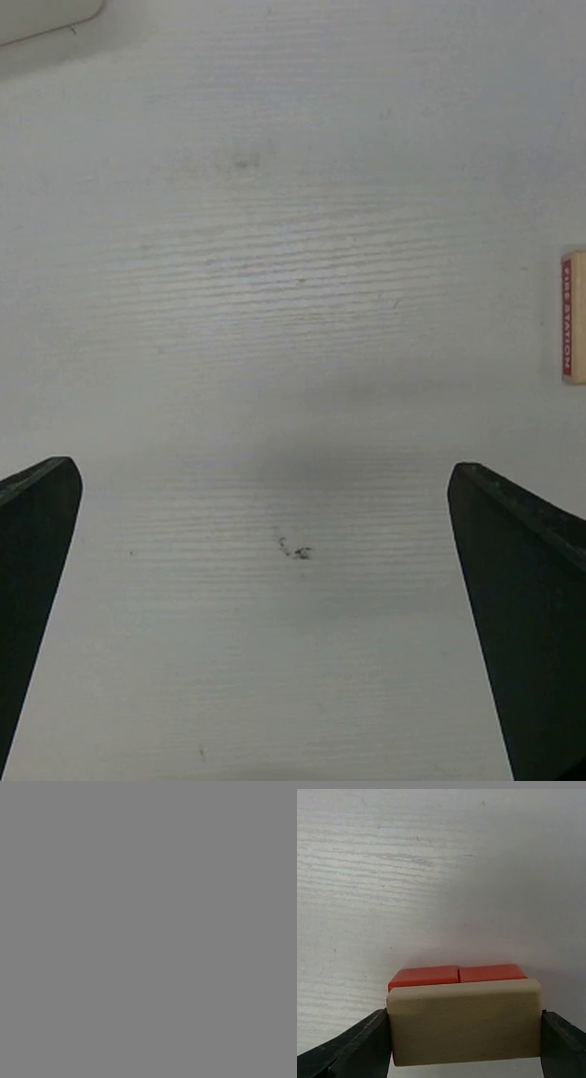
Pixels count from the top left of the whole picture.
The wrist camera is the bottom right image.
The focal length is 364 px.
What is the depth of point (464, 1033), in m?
0.142
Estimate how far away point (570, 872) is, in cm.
17.1
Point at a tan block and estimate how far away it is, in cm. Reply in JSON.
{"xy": [465, 1033], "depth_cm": 14.2}
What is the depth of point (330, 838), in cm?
16.5
